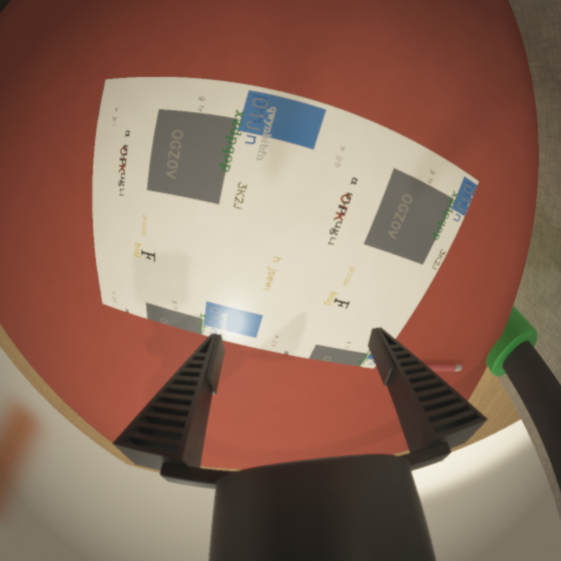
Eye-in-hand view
distance camera point x=270, y=426
[A] 18 cm [B] 32 cm
Answer:
[B] 32 cm
distance camera point x=459, y=304
[A] 10 cm [B] 2 cm [C] 5 cm [D] 20 cm
Answer:
[D] 20 cm
distance camera point x=253, y=123
[A] 6 cm [B] 9 cm [C] 13 cm [D] 20 cm
Answer:
[C] 13 cm
distance camera point x=334, y=242
[A] 12 cm [B] 18 cm [C] 8 cm
Answer:
[B] 18 cm
distance camera point x=292, y=186
[A] 38 cm [B] 59 cm [C] 24 cm [D] 16 cm
Answer:
[D] 16 cm
